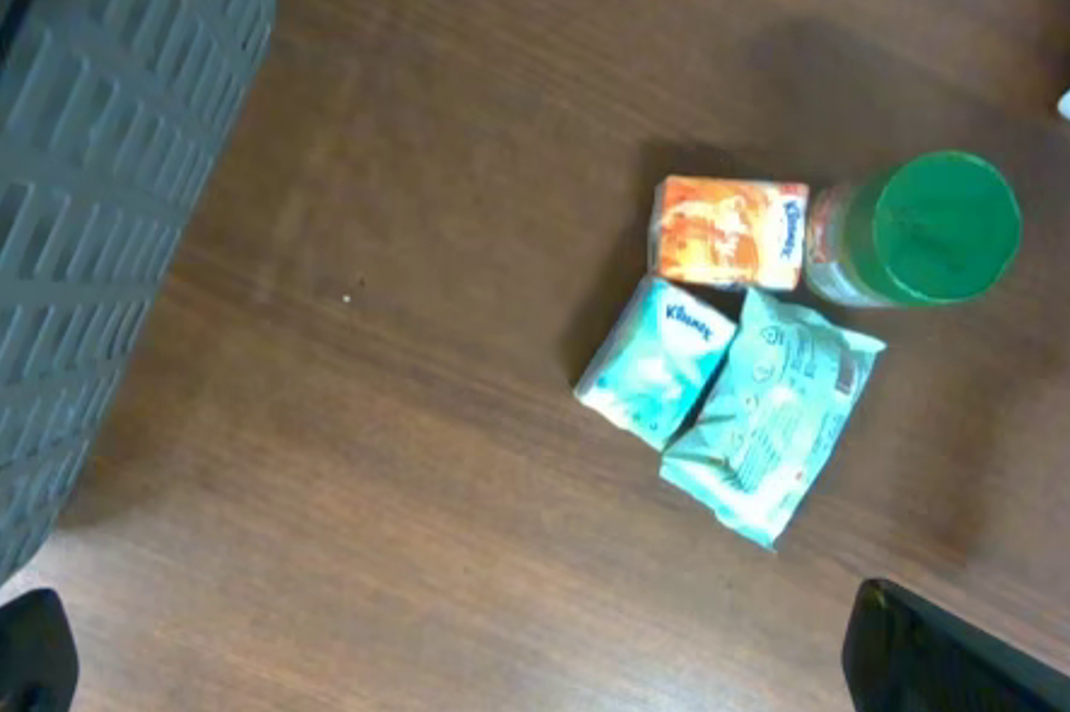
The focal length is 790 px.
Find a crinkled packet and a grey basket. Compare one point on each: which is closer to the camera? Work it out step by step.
Crinkled packet: at (745, 459), depth ≈ 38.4 cm
Grey basket: at (20, 194), depth ≈ 21.0 cm
Compare the depths: 21.0 < 38.4
Closer: grey basket
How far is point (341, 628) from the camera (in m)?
0.42
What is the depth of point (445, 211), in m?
0.42
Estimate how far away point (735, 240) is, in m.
0.39
